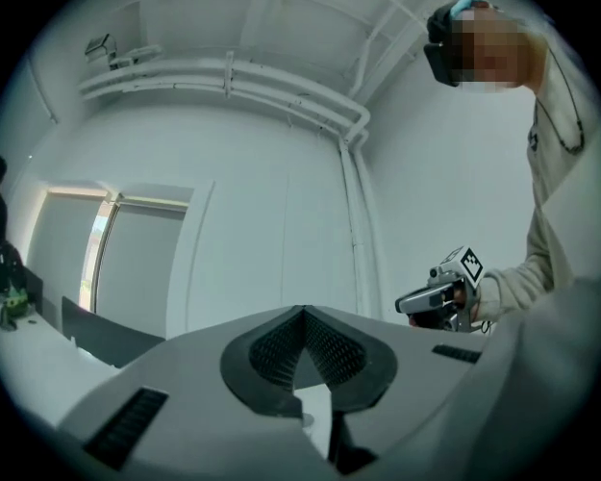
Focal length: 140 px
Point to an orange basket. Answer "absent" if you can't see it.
absent
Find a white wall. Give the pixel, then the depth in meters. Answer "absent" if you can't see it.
(272, 195), 0.91 m
